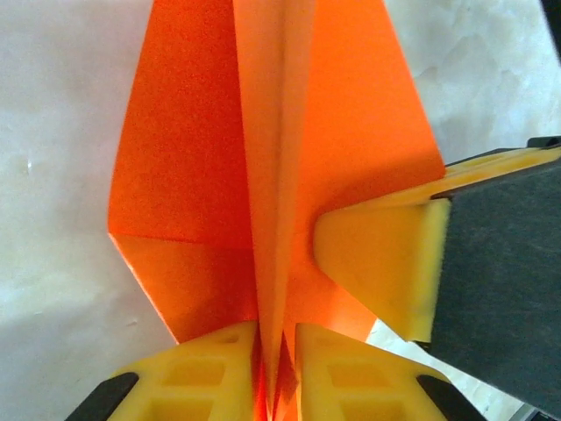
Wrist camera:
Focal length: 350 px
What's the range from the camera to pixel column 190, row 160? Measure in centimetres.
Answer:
8.7
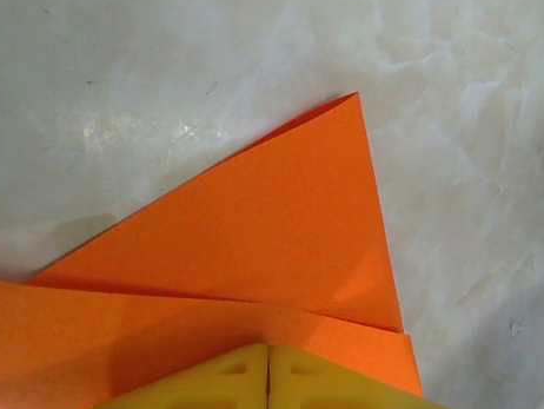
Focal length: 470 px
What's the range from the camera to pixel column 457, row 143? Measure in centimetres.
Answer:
13.0
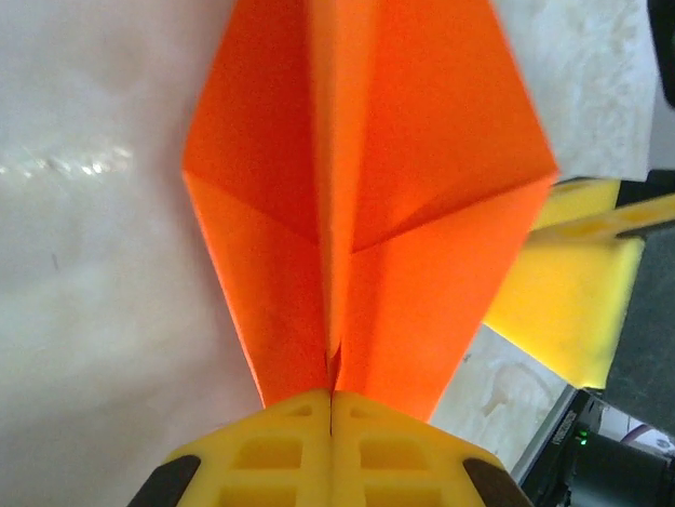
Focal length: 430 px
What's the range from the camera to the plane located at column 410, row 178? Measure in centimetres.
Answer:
8.9
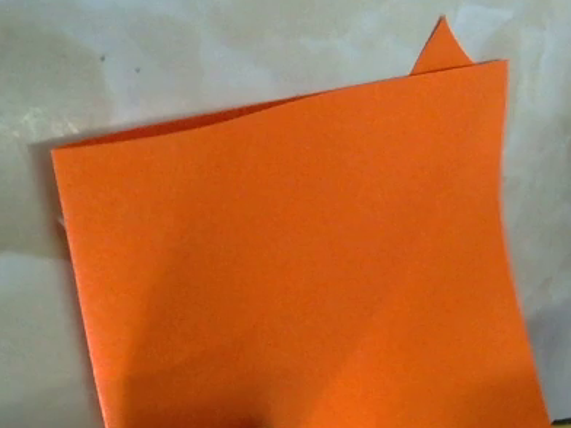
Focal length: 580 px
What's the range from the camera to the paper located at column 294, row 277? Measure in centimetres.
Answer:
8.7
